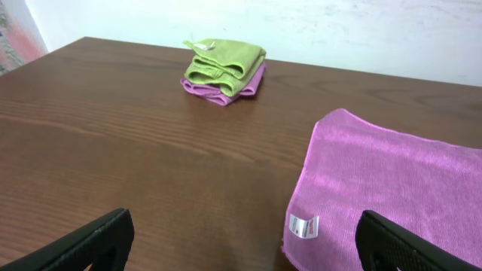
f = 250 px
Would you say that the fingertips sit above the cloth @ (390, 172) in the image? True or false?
False.
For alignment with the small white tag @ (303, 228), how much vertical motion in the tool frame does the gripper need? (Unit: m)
0.130 m down.
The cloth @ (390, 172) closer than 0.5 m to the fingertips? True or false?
True.
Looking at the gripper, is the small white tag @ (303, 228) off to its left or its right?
Right.
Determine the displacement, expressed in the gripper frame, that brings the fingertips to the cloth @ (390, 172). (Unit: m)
0.200 m right, then 0.116 m down, then 0.202 m forward.
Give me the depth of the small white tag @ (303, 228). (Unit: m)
Around 0.259 m.
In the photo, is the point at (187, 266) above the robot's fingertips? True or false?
False.
